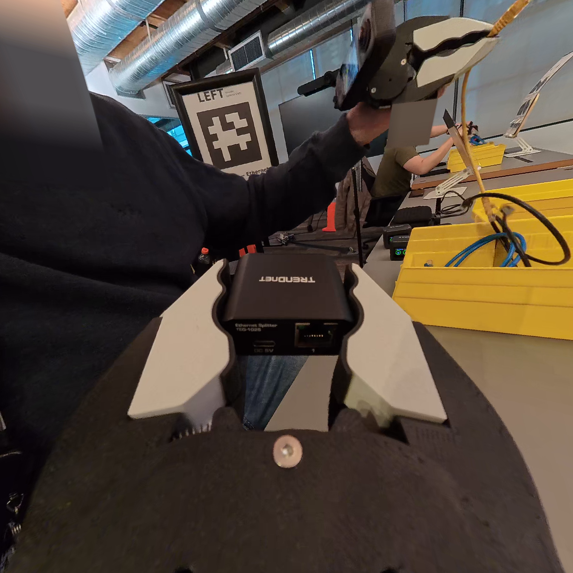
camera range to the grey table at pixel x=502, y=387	26.1 centimetres
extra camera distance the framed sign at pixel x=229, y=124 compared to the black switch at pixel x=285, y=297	59.5 centimetres
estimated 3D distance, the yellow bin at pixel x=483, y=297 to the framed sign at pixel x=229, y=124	74.6 centimetres
